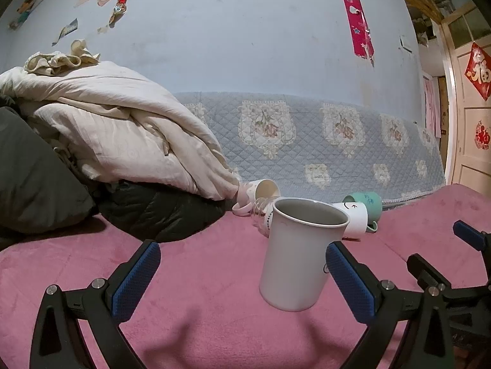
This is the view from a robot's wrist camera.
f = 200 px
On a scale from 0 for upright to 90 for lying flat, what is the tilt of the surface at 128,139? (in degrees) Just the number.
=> 46
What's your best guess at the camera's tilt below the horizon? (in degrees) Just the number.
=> 12
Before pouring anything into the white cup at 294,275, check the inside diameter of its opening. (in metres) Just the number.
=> 0.07
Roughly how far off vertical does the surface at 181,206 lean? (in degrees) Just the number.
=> 35
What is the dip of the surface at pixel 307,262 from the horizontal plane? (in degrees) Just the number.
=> 90
